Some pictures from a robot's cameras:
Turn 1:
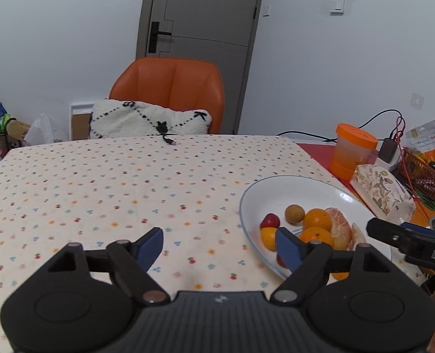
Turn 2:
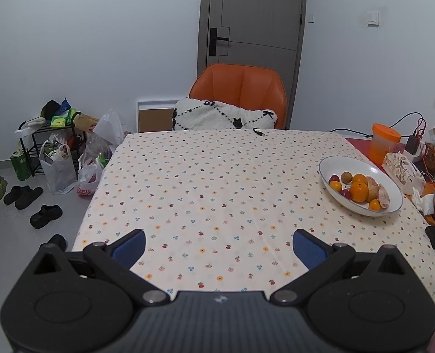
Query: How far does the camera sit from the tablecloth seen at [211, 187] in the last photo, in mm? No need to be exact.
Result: 414 mm
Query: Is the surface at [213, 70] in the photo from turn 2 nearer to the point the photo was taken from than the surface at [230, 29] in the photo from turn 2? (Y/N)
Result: Y
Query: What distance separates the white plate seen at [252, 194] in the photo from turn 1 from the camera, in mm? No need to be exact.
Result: 277 mm
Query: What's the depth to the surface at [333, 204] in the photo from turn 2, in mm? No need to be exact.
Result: 383 mm
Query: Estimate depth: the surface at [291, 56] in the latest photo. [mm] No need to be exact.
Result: 1644 mm
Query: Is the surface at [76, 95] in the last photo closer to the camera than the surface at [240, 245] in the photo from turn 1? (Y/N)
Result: N
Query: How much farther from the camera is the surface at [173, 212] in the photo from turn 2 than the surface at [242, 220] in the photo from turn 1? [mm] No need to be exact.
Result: 128 mm
